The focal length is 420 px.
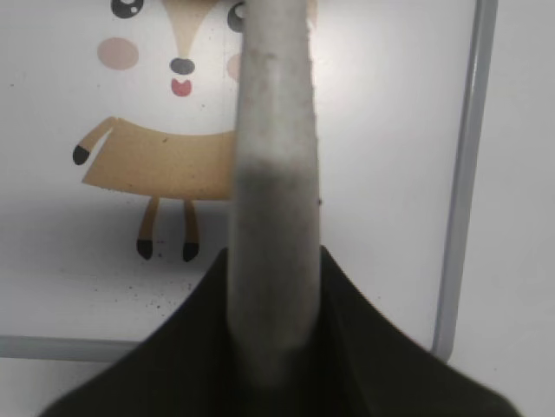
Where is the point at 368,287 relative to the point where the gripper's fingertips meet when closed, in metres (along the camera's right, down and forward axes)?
(0.035, 0.010, 0.039)

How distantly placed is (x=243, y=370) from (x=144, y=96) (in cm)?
10.3

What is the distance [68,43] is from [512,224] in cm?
17.4

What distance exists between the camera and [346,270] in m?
0.159

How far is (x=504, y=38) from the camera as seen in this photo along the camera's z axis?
6.13 inches

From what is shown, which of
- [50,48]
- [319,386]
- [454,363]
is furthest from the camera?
[454,363]

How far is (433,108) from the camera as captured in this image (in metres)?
0.155

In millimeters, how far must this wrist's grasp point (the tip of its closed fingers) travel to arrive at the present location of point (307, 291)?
41

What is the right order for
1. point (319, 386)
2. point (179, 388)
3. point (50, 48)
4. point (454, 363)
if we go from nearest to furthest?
point (179, 388) < point (319, 386) < point (50, 48) < point (454, 363)

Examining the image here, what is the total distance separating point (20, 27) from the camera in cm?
14.3

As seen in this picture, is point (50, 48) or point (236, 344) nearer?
point (236, 344)

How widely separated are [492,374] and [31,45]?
210 mm

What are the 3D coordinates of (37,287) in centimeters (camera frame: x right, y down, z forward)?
(-8.6, 3.4, 15.3)

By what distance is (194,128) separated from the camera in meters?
0.150

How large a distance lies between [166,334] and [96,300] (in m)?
0.090

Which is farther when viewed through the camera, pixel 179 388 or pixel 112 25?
pixel 112 25

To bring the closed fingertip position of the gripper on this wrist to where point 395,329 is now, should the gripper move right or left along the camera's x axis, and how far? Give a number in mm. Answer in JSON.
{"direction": "right", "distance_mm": 23}

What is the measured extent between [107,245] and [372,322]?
107 mm

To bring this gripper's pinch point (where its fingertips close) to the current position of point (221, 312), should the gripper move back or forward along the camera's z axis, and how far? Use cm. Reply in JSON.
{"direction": "back", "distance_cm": 3.5}

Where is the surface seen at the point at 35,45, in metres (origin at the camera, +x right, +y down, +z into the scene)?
(-0.081, -0.049, 0.144)

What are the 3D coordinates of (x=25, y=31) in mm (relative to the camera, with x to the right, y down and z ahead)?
(-85, -54, 143)

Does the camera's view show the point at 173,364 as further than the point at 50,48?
No

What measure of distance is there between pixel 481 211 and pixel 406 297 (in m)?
0.044

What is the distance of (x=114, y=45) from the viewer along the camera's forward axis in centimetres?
14.5

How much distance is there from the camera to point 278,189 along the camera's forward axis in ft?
0.242

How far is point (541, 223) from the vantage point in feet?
0.544

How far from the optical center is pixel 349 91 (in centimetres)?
15.2
